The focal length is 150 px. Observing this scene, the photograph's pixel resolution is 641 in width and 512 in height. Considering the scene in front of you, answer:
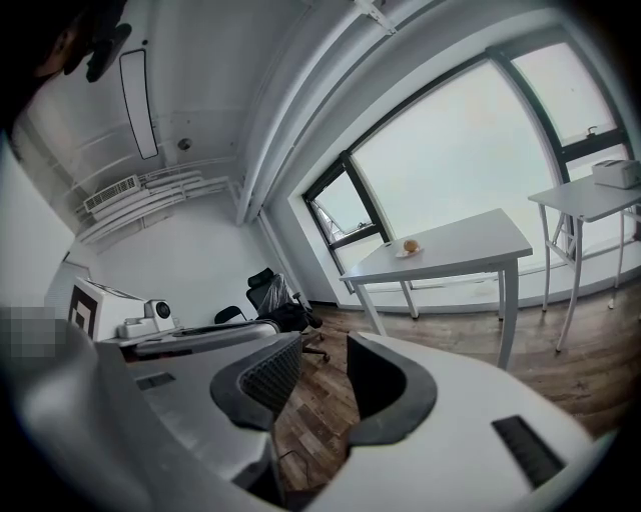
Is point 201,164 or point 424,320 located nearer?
point 424,320

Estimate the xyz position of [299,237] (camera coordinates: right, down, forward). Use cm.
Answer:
(-31.6, -23.7, 213.6)

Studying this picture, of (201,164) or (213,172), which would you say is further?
(213,172)

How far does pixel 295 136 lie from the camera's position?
1119mm

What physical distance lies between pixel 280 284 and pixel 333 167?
1.48 meters

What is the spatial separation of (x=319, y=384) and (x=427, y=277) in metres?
1.13

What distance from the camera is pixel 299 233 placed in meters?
2.09

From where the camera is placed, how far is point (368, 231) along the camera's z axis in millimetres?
1592

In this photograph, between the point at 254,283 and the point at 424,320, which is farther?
the point at 254,283

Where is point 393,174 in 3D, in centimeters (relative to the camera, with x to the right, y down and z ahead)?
(65.5, -73.6, 122.8)

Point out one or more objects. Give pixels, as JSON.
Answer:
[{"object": "box", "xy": [617, 173]}]

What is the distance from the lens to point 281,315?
1335mm

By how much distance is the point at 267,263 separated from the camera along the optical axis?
8.623 feet

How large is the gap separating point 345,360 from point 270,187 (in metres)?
2.23

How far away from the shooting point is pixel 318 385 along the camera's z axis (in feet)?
3.18

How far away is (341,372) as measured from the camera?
1018mm

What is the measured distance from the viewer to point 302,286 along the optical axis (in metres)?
2.75

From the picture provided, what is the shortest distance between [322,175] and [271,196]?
888 mm
